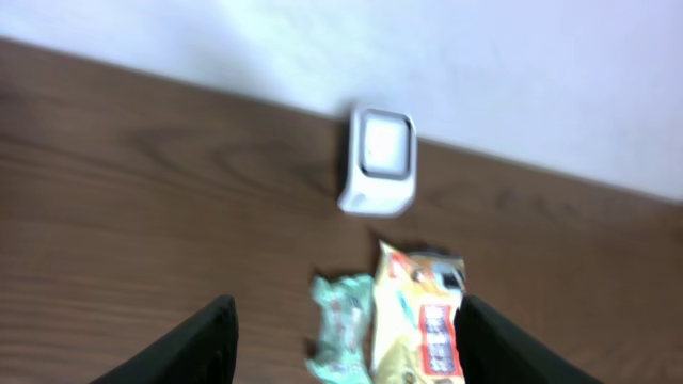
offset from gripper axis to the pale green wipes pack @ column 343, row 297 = left: 0.1 centimeters / down: 19.3 centimeters
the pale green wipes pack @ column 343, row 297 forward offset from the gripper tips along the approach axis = 21.5 centimeters
